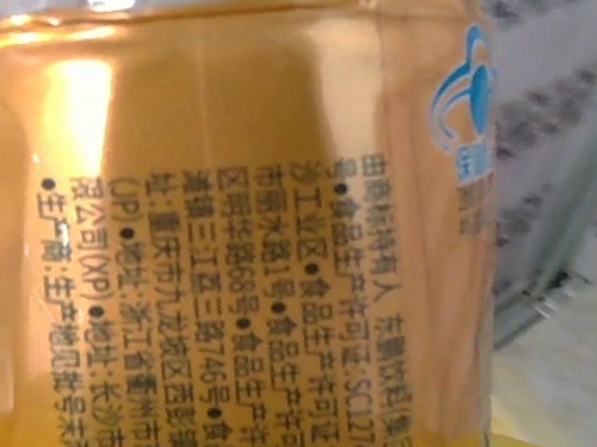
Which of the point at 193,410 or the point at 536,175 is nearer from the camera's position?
the point at 193,410

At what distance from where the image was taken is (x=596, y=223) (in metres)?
0.68

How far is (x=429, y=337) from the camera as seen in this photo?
63 millimetres

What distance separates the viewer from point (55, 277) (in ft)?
0.19

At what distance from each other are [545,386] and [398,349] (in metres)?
0.59

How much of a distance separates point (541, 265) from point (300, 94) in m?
0.71

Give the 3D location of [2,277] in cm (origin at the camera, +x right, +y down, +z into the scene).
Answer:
(-2.7, 0.5, 5.9)

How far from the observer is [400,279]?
0.06m

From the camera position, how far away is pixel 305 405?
60mm

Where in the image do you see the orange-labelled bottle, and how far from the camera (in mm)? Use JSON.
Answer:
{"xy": [208, 313], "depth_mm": 58}

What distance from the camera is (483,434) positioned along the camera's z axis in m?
0.07

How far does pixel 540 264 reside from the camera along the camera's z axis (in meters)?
0.72

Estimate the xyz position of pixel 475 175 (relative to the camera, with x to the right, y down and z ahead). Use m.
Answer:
(0.017, -0.005, 0.067)

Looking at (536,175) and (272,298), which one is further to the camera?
(536,175)

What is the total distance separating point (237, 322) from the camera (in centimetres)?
5.8

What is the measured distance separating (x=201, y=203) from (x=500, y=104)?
45.8 centimetres

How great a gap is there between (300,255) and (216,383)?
0.53 inches

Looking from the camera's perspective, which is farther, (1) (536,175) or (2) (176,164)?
(1) (536,175)
